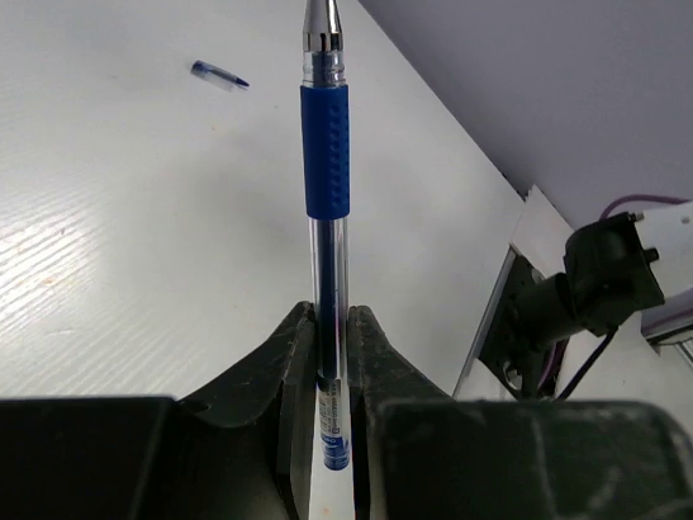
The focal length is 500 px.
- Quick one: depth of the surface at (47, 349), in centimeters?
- Around 23.7 centimeters.
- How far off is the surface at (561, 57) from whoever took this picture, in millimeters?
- Around 649 millimeters.
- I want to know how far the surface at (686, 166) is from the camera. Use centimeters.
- Around 64.7 centimeters.
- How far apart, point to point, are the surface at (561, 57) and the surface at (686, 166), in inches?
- Around 8.7 inches.
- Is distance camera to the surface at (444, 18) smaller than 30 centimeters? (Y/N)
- N.
